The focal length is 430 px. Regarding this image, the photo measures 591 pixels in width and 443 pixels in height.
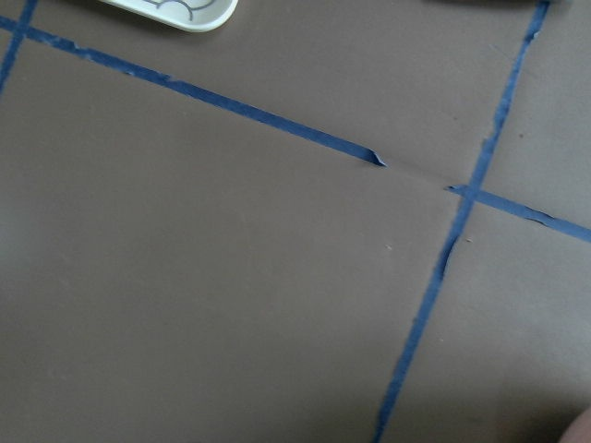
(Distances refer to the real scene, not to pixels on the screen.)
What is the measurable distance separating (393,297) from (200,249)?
0.529ft

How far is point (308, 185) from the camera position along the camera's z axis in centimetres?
34.7

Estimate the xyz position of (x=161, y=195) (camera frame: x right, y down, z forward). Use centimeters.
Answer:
(-11.0, -2.0, 34.8)

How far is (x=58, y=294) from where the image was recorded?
0.35 metres

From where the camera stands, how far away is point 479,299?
1.130ft

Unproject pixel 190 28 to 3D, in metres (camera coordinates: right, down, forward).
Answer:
(-0.085, -0.153, 0.341)

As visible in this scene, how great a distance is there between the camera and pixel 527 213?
345 mm

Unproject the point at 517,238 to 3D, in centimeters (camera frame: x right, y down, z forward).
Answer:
(17.9, 1.5, 34.5)

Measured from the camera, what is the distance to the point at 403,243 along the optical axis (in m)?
0.35

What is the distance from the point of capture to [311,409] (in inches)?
13.55

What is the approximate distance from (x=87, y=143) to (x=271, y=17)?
0.600 feet

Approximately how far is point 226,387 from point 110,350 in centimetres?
9.9

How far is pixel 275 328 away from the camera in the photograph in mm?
346

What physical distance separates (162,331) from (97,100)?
0.20 meters

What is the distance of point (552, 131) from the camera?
34.6cm

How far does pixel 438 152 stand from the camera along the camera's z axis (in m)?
0.35

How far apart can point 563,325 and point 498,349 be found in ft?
0.19

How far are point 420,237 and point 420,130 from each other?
0.09 metres
